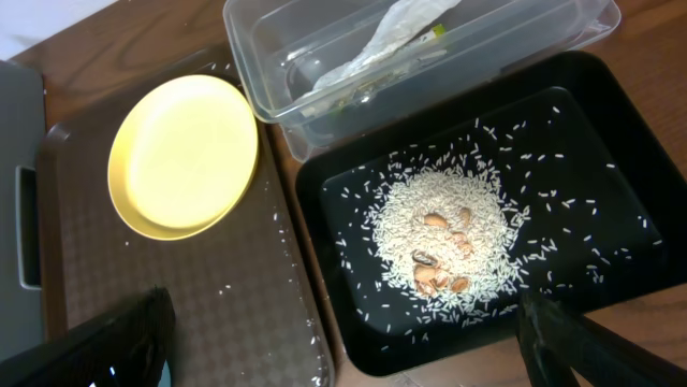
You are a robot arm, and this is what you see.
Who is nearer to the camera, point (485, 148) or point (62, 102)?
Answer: point (485, 148)
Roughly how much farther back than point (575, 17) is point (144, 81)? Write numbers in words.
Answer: eleven centimetres
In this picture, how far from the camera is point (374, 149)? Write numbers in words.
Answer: thirty-three centimetres
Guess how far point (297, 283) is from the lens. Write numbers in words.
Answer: thirty-three centimetres
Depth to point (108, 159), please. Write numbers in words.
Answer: forty-two centimetres
